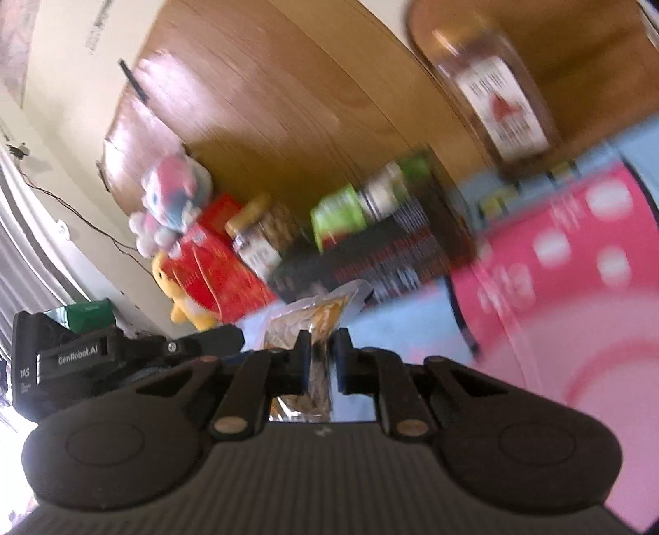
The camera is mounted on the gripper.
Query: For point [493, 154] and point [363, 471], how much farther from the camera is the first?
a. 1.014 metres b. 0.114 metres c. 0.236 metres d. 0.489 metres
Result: c. 0.236 metres
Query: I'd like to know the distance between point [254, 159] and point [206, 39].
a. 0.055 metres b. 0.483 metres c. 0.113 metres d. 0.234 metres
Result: d. 0.234 metres
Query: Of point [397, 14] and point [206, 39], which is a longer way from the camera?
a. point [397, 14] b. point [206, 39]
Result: b. point [206, 39]
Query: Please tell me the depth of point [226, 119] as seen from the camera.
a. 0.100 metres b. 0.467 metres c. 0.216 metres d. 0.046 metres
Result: b. 0.467 metres
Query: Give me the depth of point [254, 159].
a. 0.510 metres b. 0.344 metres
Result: a. 0.510 metres
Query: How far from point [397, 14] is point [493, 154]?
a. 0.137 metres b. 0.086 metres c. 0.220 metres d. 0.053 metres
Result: c. 0.220 metres
